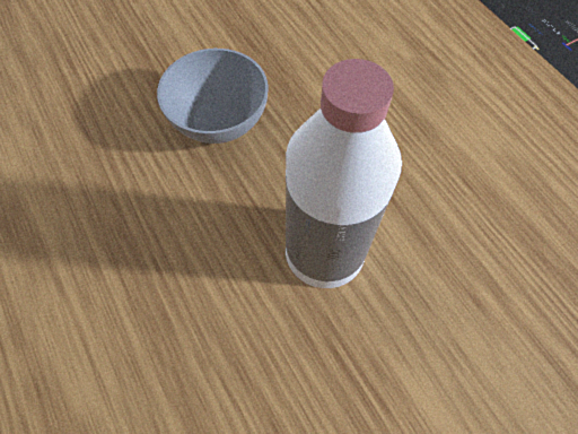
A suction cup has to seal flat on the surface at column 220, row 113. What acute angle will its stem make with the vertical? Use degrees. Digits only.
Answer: 0
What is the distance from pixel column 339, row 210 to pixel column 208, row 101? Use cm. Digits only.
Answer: 23
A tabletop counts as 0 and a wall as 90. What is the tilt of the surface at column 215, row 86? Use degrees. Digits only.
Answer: 51
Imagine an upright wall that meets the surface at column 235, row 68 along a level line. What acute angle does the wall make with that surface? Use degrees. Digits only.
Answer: 21
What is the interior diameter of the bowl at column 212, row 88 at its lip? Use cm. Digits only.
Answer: 8
